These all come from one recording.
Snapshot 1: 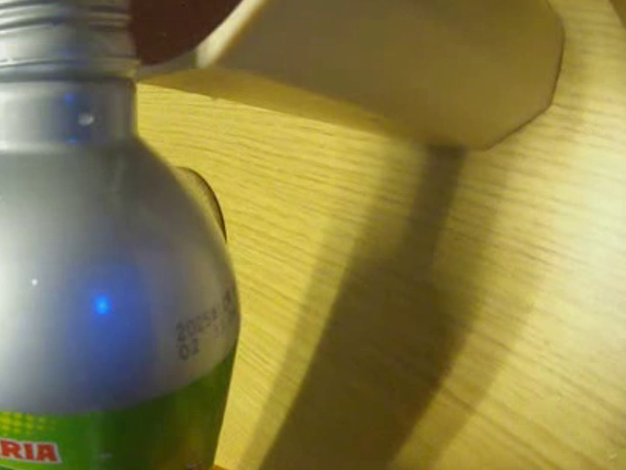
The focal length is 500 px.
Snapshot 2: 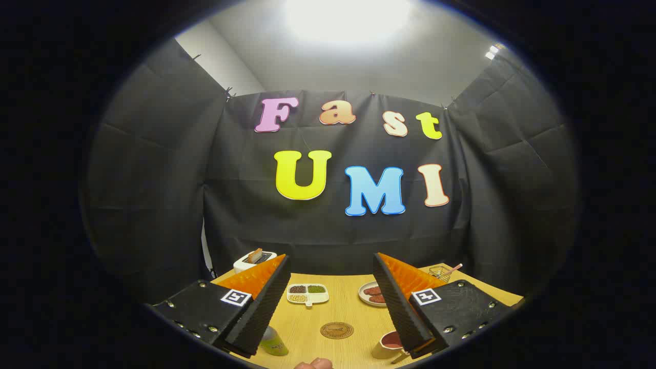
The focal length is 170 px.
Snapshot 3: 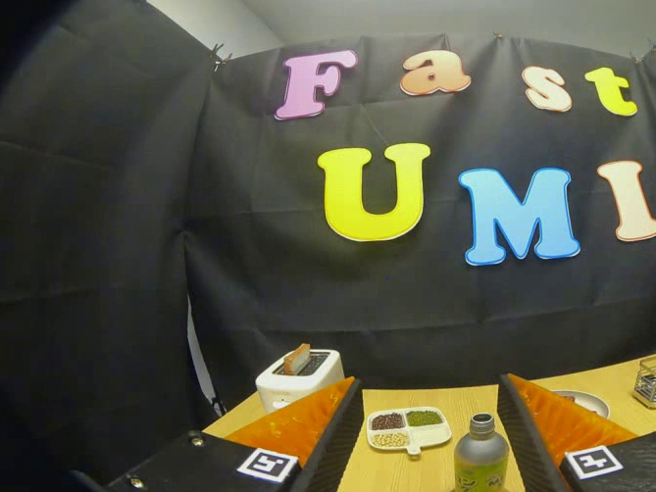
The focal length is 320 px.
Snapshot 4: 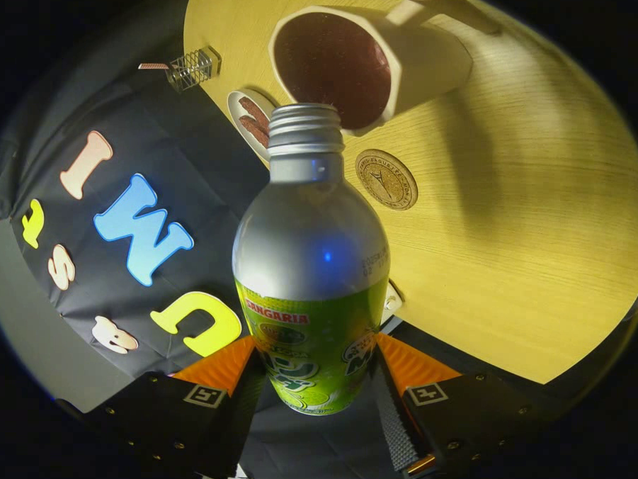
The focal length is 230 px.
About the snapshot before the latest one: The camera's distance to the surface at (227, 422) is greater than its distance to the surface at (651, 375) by 0.27 meters.
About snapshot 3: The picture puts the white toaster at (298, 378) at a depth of 0.50 meters.
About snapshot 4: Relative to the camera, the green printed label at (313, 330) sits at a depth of 0.08 meters.
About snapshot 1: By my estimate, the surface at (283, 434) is 0.24 meters from the camera.
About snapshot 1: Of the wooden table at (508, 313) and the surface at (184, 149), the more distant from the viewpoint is the surface at (184, 149).
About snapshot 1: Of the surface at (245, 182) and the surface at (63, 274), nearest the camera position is the surface at (63, 274).
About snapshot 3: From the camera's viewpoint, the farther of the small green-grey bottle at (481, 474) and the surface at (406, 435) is the surface at (406, 435).
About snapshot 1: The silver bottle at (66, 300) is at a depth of 0.06 meters.
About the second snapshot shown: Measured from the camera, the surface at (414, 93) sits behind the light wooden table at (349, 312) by 1.36 meters.
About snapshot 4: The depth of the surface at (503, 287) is 0.22 meters.
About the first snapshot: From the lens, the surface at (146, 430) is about 0.07 meters away.
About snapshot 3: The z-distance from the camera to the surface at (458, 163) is 0.80 meters.
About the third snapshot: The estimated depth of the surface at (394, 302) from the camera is 0.79 meters.
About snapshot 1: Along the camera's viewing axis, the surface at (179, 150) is 0.29 meters out.
